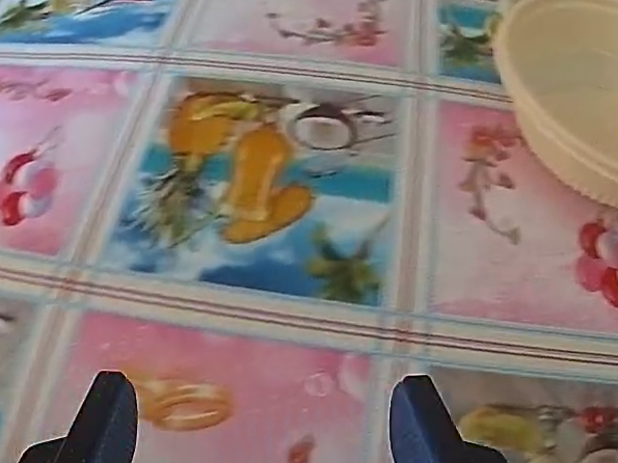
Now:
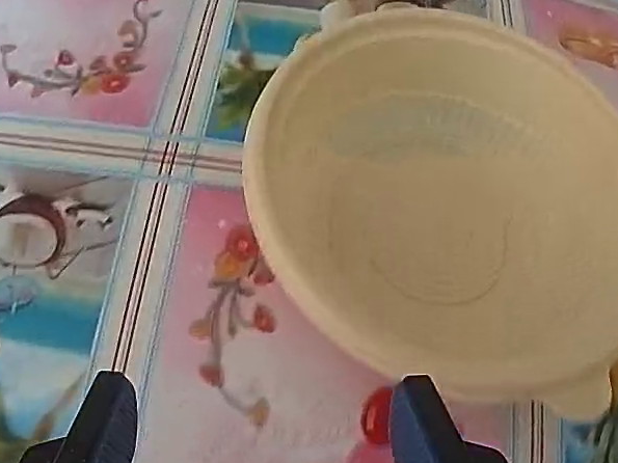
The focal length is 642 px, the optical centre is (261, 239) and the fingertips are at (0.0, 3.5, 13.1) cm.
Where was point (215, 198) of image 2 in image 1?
[457, 110]
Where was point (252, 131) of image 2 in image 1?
[500, 52]
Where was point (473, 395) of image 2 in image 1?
out of view
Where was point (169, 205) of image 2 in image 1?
[427, 113]
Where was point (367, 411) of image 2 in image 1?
[582, 236]
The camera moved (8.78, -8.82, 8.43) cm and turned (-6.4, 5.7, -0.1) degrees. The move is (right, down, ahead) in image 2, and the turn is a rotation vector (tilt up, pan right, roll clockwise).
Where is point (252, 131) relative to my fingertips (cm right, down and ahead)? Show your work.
In image 1: (500, 52)
Lens distortion: too large to triangulate
Depth ~ 19.1 cm
Right of the camera = (x - centre x) * depth / focal length = (252 - 261) * 19.1 / 642 = -0.3 cm
Down from the camera = (y - centre y) * depth / focal length = (131 - 239) * 19.1 / 642 = -3.2 cm
From the fingertips = (right, down, depth) - fingertips = (-0.3, -3.2, 19.1) - (0.0, 3.5, 13.1) = (-0.3, -6.7, 6.0) cm
Between the fingers? no
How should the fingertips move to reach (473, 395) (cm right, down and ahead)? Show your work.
In image 1: out of view, so can't triangulate
Depth ~ 16.0 cm
Right of the camera ~ 5.6 cm
Down from the camera ~ 4.1 cm
From the fingertips = (right, down, depth) - fingertips = (5.6, 4.1, 16.0) - (0.0, 3.5, 13.1) = (5.6, 0.6, 2.9) cm
Between the fingers? no
